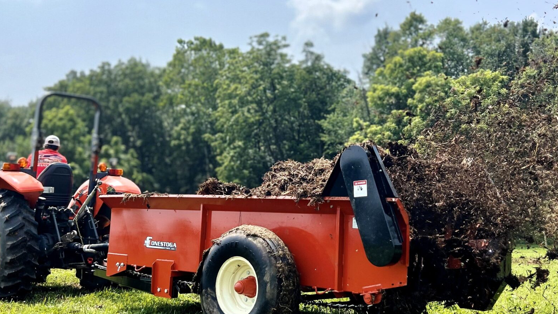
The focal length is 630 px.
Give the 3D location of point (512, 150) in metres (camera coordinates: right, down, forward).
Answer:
(2.60, -0.07, 6.90)

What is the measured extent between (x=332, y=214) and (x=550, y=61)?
4.50 metres

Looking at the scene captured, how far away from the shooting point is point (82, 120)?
180 ft

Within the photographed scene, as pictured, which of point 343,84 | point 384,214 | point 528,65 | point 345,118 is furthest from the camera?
point 343,84

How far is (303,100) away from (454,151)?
109 feet

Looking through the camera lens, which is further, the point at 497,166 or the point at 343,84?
the point at 343,84

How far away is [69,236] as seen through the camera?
7931mm

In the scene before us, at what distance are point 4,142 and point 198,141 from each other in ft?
69.7

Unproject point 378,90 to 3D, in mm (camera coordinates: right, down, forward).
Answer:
(4788, -3224, 30239)

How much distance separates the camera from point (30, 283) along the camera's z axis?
7.79 m

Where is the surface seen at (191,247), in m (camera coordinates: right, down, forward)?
(-0.88, 0.92, 6.41)

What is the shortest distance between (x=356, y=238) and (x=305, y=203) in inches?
22.8

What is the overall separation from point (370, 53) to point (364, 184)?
4765 centimetres

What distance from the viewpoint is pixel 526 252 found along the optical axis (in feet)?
22.3

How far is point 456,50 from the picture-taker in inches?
790

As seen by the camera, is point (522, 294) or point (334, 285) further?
point (522, 294)

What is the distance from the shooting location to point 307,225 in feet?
18.3

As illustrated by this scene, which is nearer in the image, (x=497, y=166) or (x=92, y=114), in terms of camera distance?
(x=497, y=166)

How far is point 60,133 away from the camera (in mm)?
51469

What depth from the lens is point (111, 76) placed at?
197ft

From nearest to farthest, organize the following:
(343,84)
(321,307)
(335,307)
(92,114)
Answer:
(335,307)
(321,307)
(343,84)
(92,114)

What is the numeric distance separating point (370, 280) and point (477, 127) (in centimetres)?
284

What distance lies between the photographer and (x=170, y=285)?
21.4ft
